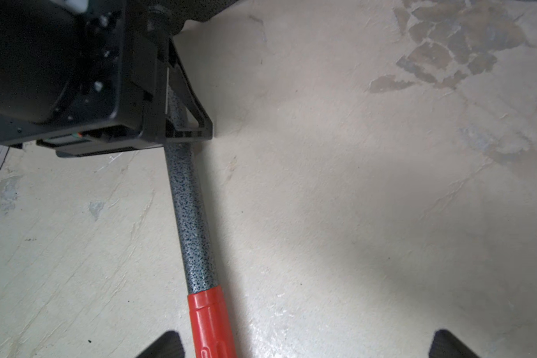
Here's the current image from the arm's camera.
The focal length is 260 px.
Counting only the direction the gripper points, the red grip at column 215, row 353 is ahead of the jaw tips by 2.3 inches.
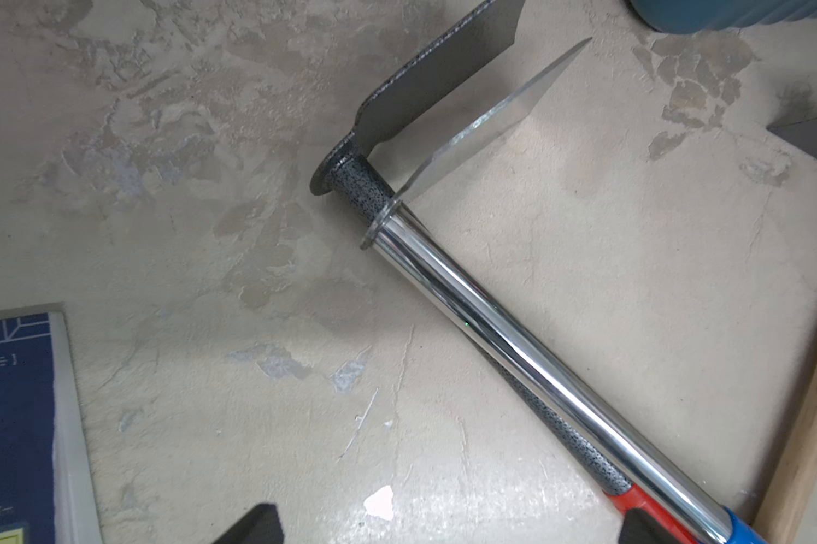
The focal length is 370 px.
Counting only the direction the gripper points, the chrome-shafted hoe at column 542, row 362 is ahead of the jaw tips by 3.2 inches.
